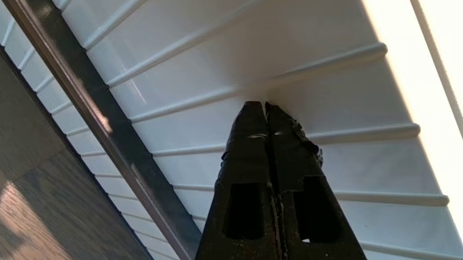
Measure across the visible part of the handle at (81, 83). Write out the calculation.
Real size ≈ 1.9 cm
Endpoints: (67, 94), (98, 72)
Apparent size = √((98 - 67)² + (94 - 72)²) = 38 px
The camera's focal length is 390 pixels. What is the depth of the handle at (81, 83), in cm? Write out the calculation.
Distance from the camera = focal length × real size / apparent size = 390 × 1.9 / 38 = 19.5 cm
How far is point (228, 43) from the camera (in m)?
0.121
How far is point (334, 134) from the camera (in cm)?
11.3
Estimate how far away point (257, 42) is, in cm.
11.3
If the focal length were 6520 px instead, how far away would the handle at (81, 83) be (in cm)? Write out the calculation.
Distance from the camera = focal length × real size / apparent size = 6520 × 1.9 / 38 = 326.0 cm
